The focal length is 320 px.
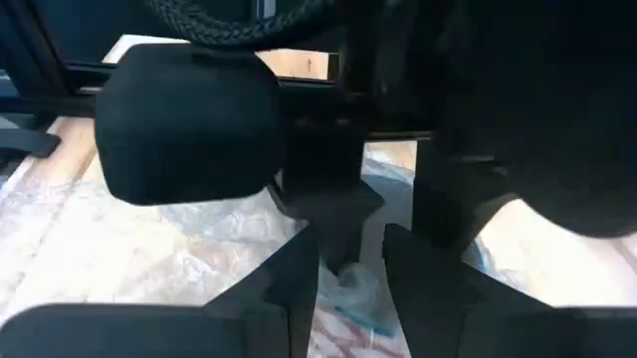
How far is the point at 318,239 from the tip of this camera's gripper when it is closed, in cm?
1.2

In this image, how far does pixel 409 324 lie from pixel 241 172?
0.057 meters

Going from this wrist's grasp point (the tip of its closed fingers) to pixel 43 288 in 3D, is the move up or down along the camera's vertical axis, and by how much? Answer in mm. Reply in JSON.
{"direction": "down", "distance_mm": 53}

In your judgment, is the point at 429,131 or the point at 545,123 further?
the point at 429,131

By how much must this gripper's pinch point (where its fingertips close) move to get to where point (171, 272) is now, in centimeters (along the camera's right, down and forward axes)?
(-11.8, 4.8, 12.1)

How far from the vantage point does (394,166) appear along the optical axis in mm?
337

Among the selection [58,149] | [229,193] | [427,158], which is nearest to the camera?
[229,193]

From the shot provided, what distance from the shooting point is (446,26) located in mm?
79

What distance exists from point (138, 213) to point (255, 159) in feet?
0.770

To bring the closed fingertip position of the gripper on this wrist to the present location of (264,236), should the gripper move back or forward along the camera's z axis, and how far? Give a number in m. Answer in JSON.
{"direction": "forward", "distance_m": 0.153}

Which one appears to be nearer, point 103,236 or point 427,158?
point 427,158

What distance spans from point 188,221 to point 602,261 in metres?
0.369

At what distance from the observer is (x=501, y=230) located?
0.301m

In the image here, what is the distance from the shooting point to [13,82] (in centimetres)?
28.5

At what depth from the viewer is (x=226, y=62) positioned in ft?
0.231

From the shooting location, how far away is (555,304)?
0.255 meters

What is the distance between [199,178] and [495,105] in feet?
0.220

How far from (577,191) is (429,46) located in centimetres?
4.9

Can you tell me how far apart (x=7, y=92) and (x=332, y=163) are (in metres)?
0.366

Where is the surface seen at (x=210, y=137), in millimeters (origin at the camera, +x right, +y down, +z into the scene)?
(-22, -8, 64)

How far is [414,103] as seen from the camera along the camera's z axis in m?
0.089

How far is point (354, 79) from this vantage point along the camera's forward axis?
0.323 feet

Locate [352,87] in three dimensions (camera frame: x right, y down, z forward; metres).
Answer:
(0.010, -0.029, 0.099)

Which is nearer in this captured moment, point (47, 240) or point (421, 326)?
point (421, 326)

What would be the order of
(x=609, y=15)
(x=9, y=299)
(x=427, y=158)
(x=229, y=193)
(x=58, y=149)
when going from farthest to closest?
(x=58, y=149), (x=9, y=299), (x=427, y=158), (x=229, y=193), (x=609, y=15)

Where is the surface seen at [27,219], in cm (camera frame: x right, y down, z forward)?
(-22.3, 3.0, 24.3)

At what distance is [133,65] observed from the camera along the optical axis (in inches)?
2.52
